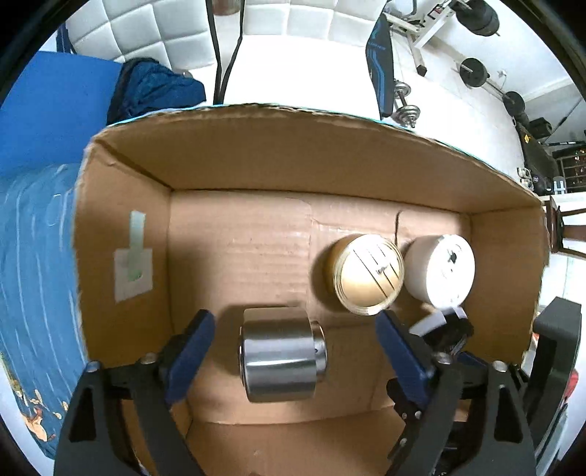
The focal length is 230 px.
pixel (243, 270) camera distance - 0.182 metres
estimated depth of pixel (465, 276) - 0.165 metres
pixel (106, 252) camera depth - 0.090 metres
lens-to-pixel (125, 240) distance - 0.107 metres
pixel (251, 116) depth value - 0.075 metres
true distance pixel (251, 116) to pixel (125, 240) - 0.102 metres
pixel (317, 227) distance from lens - 0.189 metres
